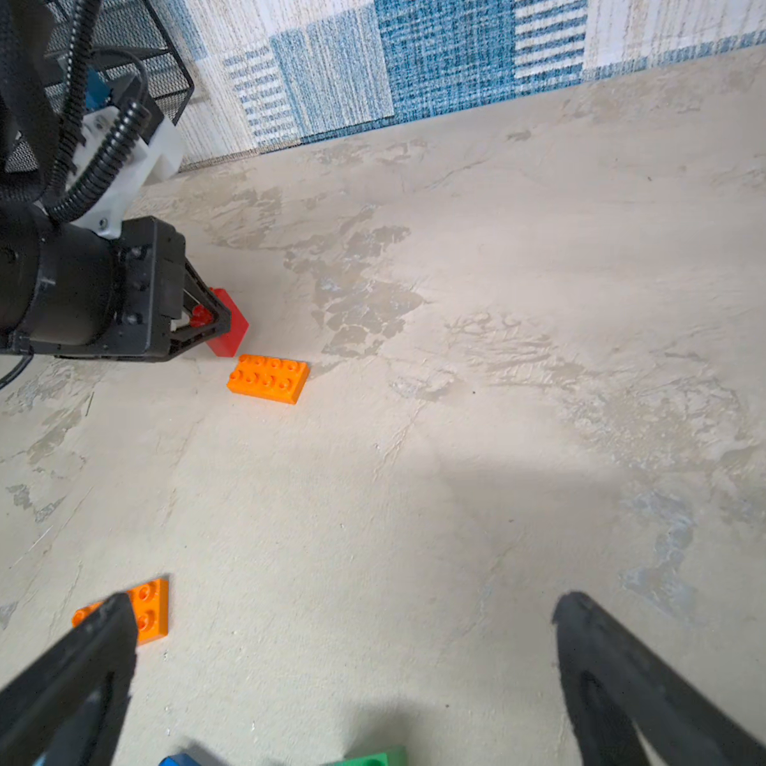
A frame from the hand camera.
**What is the depth gap between the gripper fingertips and the orange brick located at (267, 376), along the approach direction only? Round it.**
0.25 metres.

**lateral offset of the orange brick located at (267, 376) from the gripper fingers? Round it.**
Left: 0.07 metres.

